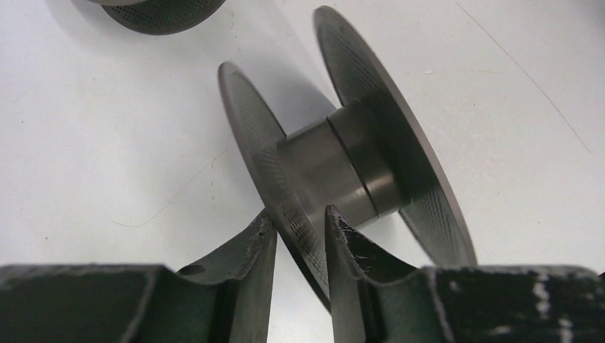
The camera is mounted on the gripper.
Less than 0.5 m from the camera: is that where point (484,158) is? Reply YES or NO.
YES
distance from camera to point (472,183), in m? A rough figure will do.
Approx. 0.30 m
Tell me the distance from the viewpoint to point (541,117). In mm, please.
Approx. 288 mm
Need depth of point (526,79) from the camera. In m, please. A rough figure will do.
Approx. 0.29 m
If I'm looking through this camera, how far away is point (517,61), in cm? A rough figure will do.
Approx. 29 cm
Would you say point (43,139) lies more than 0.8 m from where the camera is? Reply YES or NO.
NO
